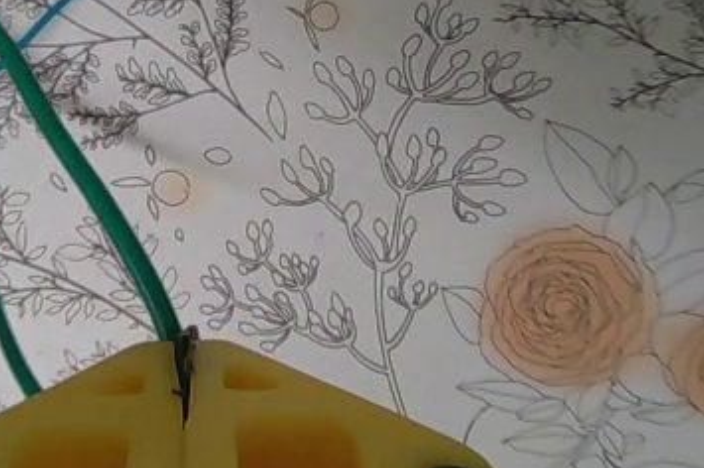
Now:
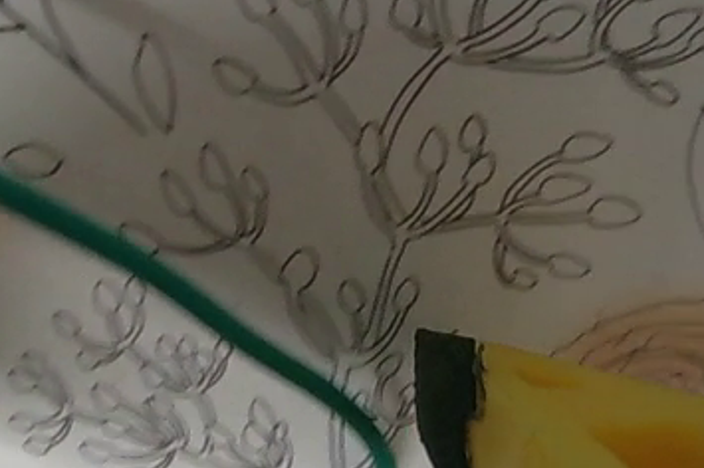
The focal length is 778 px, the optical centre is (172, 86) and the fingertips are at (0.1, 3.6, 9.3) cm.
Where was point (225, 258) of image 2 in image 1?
[314, 207]
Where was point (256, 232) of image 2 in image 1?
[328, 192]
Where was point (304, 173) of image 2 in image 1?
[351, 159]
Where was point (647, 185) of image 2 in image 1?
[526, 162]
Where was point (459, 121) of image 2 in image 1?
[425, 131]
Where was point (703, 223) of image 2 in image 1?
[560, 183]
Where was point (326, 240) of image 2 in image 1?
[364, 196]
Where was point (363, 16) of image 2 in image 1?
[373, 80]
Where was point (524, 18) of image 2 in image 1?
[450, 79]
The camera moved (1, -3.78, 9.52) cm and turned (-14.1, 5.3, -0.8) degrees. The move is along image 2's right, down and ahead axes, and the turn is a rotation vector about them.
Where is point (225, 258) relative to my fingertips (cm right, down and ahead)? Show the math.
Same point in image 1: (314, 207)
Lens distortion: small
With the camera's turn undone = (314, 207) rotated by (14.1, -5.3, 0.8) degrees = (239, 15)
Disparity in y = 15 - 258 = -243 px
Pixels from centre = 15 - 86 = -71 px
Depth = (focal length × move down - pixels from centre × move ahead) / disparity = (778 × (-3.78) - (-71) × 9.52) / (-243) = (-2940.84 - (-675.92)) / (-243) = -2264.92 / (-243) = 9.3 cm
Right of the camera = (x - centre x) × depth / focal length = (225 - 172) × 9.3 / 778 = 0.6 cm
Down from the camera = (y - centre y) × depth / focal length = (258 - 86) × 9.3 / 778 = 2.1 cm
From the fingertips = (right, down, depth) - fingertips = (0.6, 2.1, 9.3) - (0.1, 3.6, 9.3) = (0.5, -1.5, 0.0) cm
Would the fingertips close on that exact spot? maybe
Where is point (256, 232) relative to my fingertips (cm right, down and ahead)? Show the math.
Same point in image 1: (328, 192)
Lens distortion: small
With the camera's turn undone = (328, 192) rotated by (14.1, -5.3, 0.8) degrees = (253, 1)
Disparity in y = 1 - 232 = -231 px
Pixels from centre = 1 - 86 = -85 px
Depth = (focal length × move down - pixels from centre × move ahead) / disparity = (778 × (-3.78) - (-85) × 9.52) / (-231) = (-2940.84 - (-809.2)) / (-231) = -2131.64 / (-231) = 9.2 cm
Right of the camera = (x - centre x) × depth / focal length = (256 - 172) × 9.2 / 778 = 1.0 cm
Down from the camera = (y - centre y) × depth / focal length = (232 - 86) × 9.2 / 778 = 1.7 cm
From the fingertips = (right, down, depth) - fingertips = (1.0, 1.7, 9.2) - (0.1, 3.6, 9.3) = (0.9, -1.9, -0.1) cm
Would the fingertips close on that exact spot? maybe
